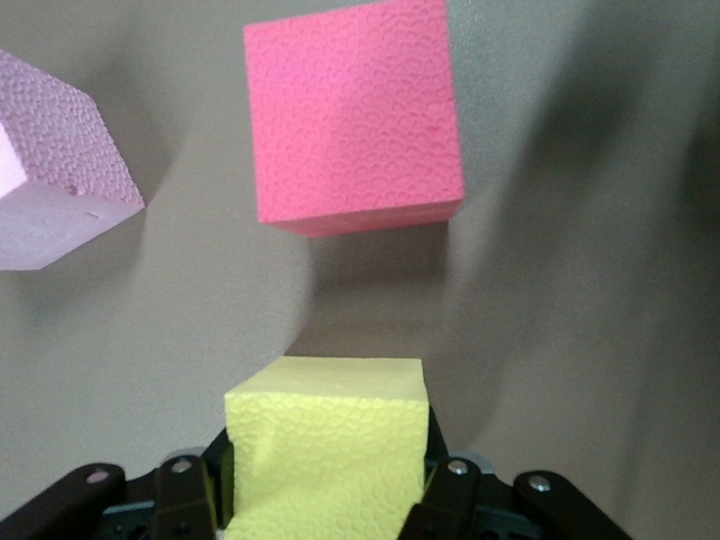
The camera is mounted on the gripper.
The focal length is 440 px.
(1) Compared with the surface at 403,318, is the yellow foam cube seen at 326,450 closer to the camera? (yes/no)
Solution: Yes.
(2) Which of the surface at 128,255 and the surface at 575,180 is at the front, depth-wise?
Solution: The surface at 575,180.
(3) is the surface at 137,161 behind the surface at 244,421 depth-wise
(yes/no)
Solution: Yes.
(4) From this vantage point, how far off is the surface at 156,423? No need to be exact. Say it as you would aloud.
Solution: Twenty centimetres.
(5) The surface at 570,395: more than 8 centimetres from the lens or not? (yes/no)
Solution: Yes.
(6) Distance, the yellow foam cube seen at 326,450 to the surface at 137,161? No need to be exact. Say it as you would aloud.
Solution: Sixteen centimetres.
